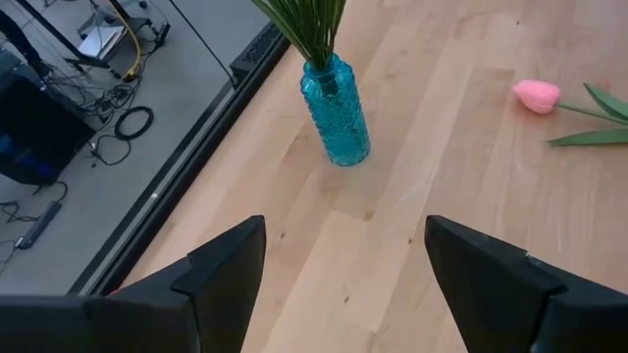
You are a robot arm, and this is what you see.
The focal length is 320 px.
1. From the end effector's own viewpoint, up or down to point at the green stem at (561, 104)?
up
2. What's the sideways correction so the jaws line up with the broad leaf at (611, 136)?
right: 277 millimeters
3. Estimate the camera's range to the green stem at (561, 104).
351 millimeters
4. how far away is the broad leaf at (611, 136) from the camera in this shot
307 millimeters
5. does the gripper need to shift right to line up with the green stem at (561, 104)
Return a boolean.
true
